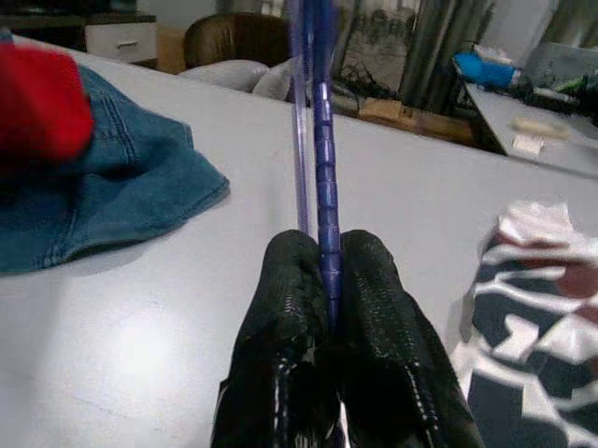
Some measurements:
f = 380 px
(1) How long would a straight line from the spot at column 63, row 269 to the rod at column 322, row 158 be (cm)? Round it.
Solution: Approx. 26 centimetres.
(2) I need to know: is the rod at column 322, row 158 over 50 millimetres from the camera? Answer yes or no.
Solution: Yes.
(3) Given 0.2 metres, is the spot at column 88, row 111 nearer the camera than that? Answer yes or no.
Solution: No.
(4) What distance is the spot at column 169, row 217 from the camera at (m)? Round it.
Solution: Approx. 0.34 metres.
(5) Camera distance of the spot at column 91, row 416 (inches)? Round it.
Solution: Approx. 8 inches.
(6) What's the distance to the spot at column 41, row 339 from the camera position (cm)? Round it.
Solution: Approx. 23 centimetres.
